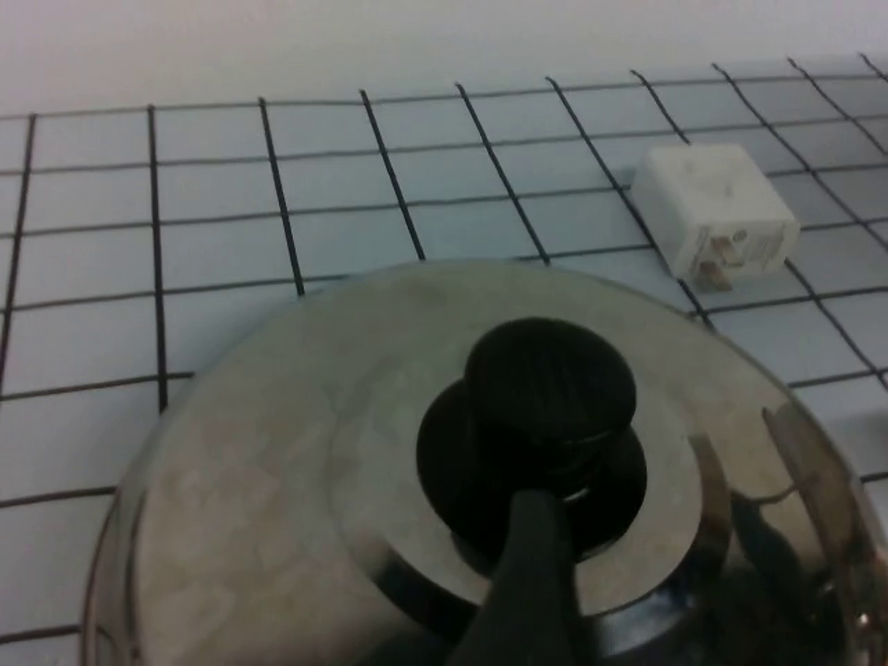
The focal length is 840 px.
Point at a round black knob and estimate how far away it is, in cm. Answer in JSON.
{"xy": [550, 387], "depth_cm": 16.9}
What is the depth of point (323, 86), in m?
0.39
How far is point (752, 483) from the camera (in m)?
0.20
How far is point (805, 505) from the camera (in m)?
0.20
